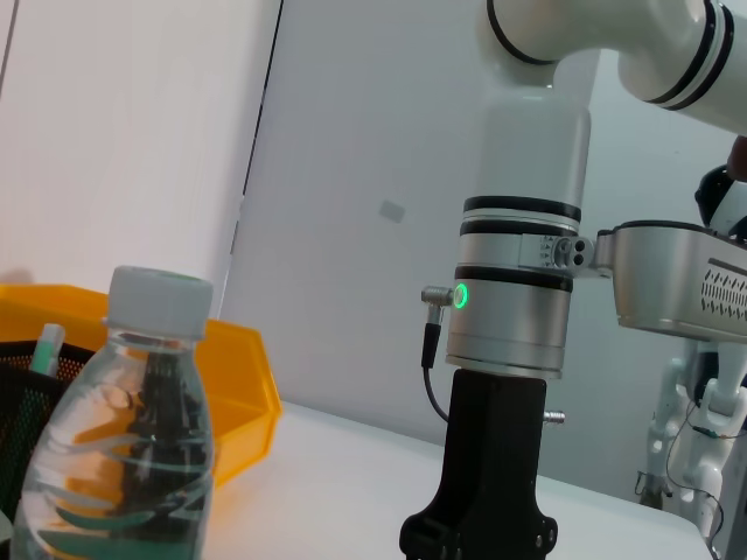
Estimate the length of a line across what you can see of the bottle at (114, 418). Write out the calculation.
Real size ≈ 4.9 cm
Endpoints: (54, 410), (211, 432)
Size in pixels = √((211 - 54)² + (432 - 410)²) = 159 px
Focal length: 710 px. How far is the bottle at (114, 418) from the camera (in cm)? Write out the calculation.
Depth = focal length · real size / size in pixels = 710 · 4.9 / 159 = 21.9 cm
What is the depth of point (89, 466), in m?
0.208
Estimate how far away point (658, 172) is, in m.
2.576
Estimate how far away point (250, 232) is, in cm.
94.4
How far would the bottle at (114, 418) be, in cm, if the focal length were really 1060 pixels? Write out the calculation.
Depth = focal length · real size / size in pixels = 1060 · 4.9 / 159 = 32.7 cm
